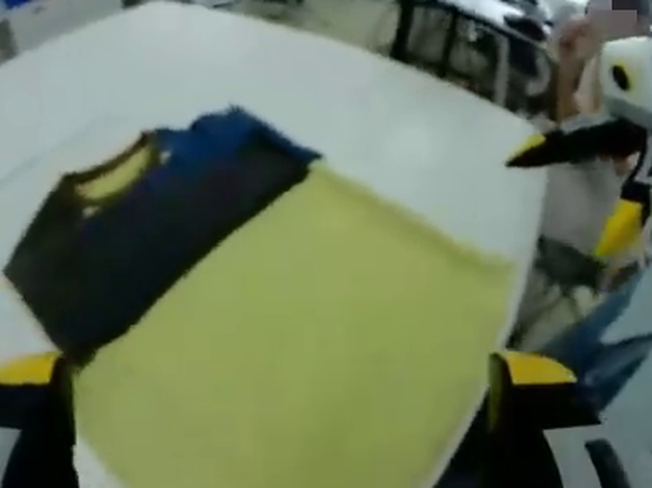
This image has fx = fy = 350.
Is the camera closer to the spot at pixel (532, 57) than to the spot at pixel (25, 290)?
Options: Yes | No
Answer:
No
What is the depth value of the spot at pixel (124, 287)?
Options: 26.3 cm | 13.2 cm | 52.2 cm
Answer:
26.3 cm
What's the distance to the spot at pixel (411, 85) from the camera position?
Options: 80.6 cm | 56.9 cm
Answer:
56.9 cm
depth of the spot at pixel (164, 69)
Options: 52.8 cm | 14.8 cm | 28.0 cm
Answer:
52.8 cm
Where along the depth axis is the garment near (280, 353), counting from the camera?
Options: 25.6 cm | 66.5 cm | 41.3 cm
Answer:
25.6 cm
For the spot at pixel (234, 185) and the spot at pixel (334, 380), which is farther from the camera?
Options: the spot at pixel (334, 380) | the spot at pixel (234, 185)
Answer:
the spot at pixel (234, 185)
